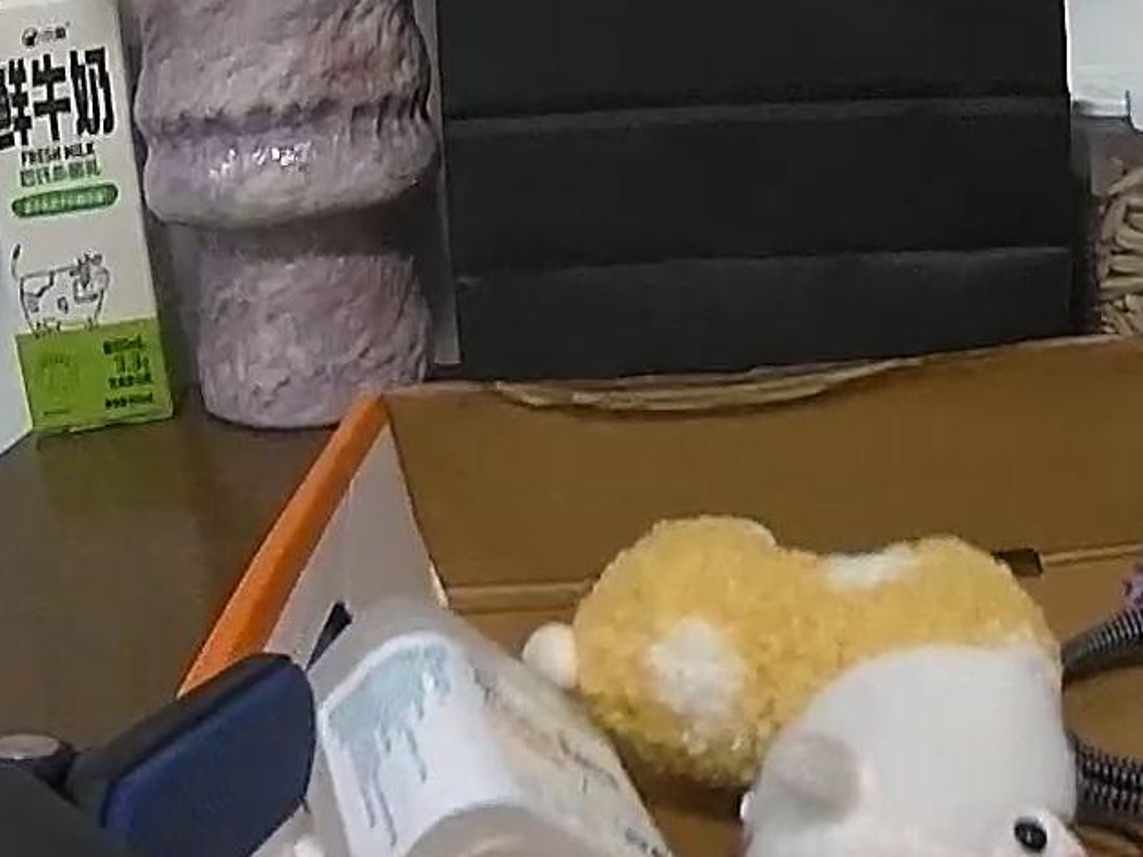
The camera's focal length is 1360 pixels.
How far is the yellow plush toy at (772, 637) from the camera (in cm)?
28.6
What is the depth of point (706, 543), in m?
0.292
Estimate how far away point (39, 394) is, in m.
0.576
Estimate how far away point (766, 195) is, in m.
0.548
